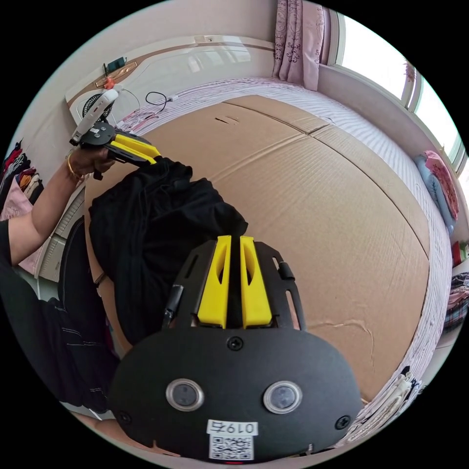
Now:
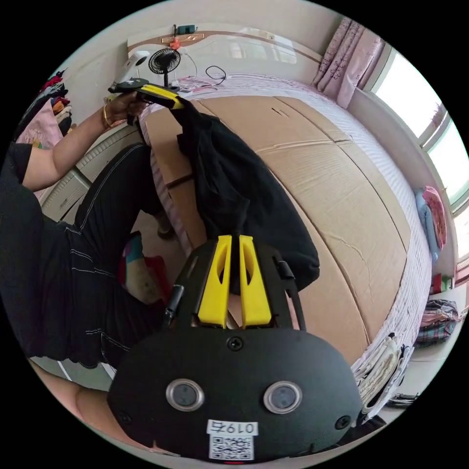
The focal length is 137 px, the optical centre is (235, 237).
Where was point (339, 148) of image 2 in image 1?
[317, 140]
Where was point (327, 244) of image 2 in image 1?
hidden
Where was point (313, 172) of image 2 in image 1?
[270, 206]
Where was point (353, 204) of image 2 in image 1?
[350, 238]
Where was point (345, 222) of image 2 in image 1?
[335, 283]
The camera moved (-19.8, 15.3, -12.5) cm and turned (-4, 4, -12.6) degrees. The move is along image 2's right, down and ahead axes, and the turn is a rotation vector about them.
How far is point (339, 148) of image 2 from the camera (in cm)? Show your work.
Same point in image 1: (317, 140)
Lens distortion: too large to triangulate
Estimated depth ≈ 50.1 cm
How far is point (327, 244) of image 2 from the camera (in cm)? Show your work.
Same point in image 1: hidden, so can't triangulate
Estimated depth ≈ 31.6 cm
